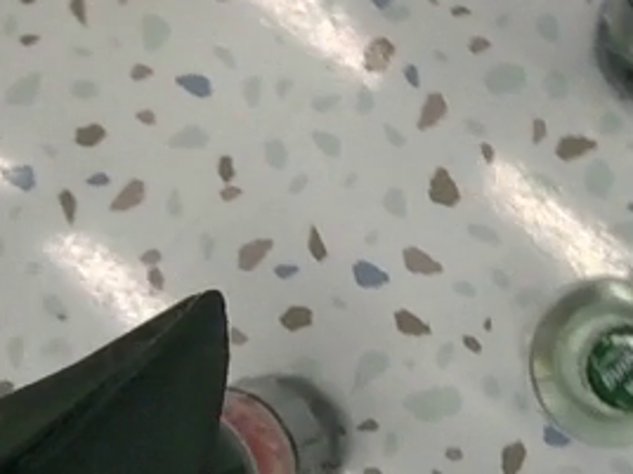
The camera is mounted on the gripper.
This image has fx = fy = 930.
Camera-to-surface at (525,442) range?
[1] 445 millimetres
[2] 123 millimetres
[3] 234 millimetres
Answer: [1] 445 millimetres
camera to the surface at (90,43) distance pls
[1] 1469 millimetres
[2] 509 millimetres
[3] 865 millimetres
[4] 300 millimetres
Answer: [2] 509 millimetres
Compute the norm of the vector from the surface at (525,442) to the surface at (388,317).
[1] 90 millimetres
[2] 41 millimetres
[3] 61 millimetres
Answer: [1] 90 millimetres
